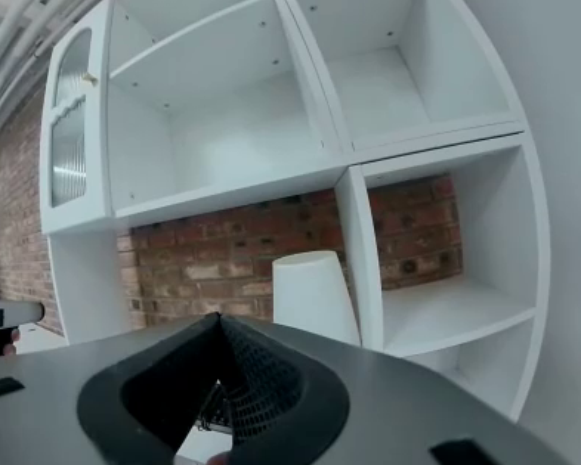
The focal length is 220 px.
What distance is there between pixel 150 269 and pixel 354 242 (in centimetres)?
67.1

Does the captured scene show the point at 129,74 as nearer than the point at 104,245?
Yes

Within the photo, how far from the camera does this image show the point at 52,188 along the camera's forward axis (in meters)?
0.34

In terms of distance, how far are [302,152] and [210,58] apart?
30.2 centimetres

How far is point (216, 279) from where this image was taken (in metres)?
0.65

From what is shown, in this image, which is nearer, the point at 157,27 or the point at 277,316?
the point at 277,316

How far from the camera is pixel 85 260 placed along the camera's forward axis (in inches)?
18.63

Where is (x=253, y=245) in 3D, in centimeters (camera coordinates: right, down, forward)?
(-10.1, 3.8, 62.3)

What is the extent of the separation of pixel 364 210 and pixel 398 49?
0.51m

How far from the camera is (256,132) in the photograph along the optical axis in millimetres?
528

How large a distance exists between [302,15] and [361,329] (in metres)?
0.52

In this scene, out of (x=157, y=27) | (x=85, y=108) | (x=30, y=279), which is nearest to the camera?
(x=85, y=108)

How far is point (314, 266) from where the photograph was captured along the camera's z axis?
0.36 meters

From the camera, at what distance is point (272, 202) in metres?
0.61

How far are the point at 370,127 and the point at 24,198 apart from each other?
1.93 meters

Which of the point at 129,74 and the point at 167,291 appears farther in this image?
the point at 167,291

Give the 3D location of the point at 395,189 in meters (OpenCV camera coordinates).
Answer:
(0.270, -0.103, 0.574)

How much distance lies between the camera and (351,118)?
0.51 meters

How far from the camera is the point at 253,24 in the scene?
32.6 centimetres

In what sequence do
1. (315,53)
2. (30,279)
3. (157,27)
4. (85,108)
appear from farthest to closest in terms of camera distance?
1. (30,279)
2. (157,27)
3. (85,108)
4. (315,53)

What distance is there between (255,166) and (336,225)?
0.26m

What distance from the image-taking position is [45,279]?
31.33 inches

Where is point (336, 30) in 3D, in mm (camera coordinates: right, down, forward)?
(129, -427, 392)
